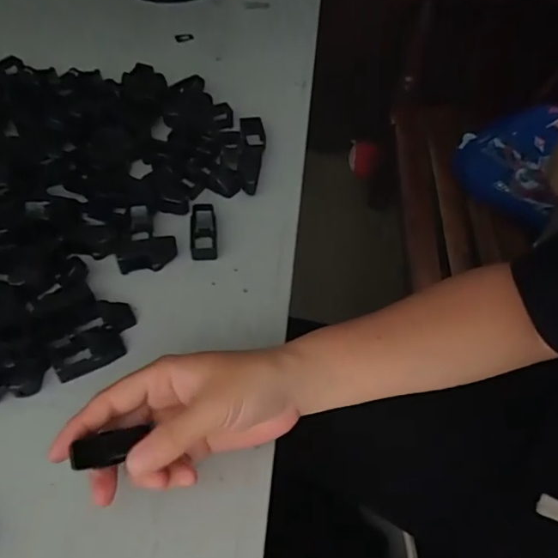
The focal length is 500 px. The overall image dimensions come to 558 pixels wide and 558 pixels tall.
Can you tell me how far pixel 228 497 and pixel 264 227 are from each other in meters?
0.235

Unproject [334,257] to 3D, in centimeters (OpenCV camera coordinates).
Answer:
(11.7, -4.6, 107.4)

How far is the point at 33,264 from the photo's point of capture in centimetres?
39.2

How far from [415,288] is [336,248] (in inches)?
7.60

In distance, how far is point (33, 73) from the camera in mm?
569

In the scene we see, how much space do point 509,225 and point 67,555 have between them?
2.483 feet

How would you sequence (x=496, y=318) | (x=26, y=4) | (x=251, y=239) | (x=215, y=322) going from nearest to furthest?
(x=496, y=318) < (x=215, y=322) < (x=251, y=239) < (x=26, y=4)

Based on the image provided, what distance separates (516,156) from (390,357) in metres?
0.685

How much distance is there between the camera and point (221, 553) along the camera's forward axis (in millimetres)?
296

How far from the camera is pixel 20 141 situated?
1.602 feet

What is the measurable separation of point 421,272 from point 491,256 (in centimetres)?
29.2

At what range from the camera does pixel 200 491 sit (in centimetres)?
31.3

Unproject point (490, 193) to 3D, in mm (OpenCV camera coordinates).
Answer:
(350, -141, 841)

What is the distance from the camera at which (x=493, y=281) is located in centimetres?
34.8

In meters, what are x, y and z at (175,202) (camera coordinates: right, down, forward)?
(-0.093, -0.069, 0.451)

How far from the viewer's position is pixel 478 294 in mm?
345

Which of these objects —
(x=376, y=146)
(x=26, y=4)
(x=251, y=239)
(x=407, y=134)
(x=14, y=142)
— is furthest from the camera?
(x=376, y=146)

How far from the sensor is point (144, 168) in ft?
1.638

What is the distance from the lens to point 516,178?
0.852 metres

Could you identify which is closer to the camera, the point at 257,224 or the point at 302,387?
the point at 302,387

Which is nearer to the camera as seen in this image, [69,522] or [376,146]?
[69,522]

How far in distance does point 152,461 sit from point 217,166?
0.983 feet

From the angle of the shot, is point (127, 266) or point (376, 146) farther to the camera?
point (376, 146)
